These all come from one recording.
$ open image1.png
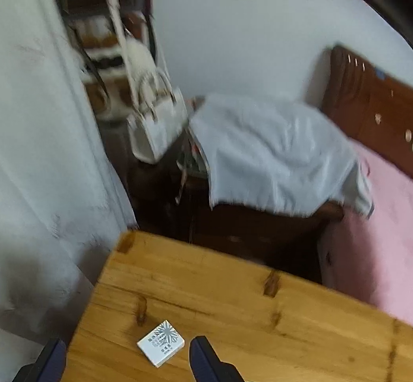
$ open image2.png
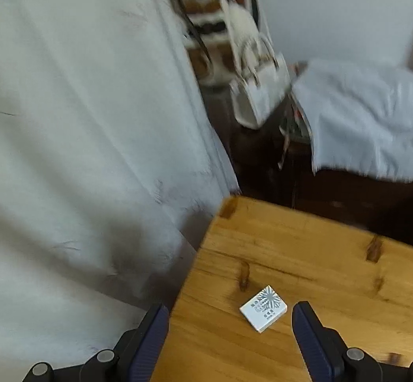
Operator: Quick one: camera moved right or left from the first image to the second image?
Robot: left
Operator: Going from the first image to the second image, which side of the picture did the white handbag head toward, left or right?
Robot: right
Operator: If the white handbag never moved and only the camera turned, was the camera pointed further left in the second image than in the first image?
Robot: yes
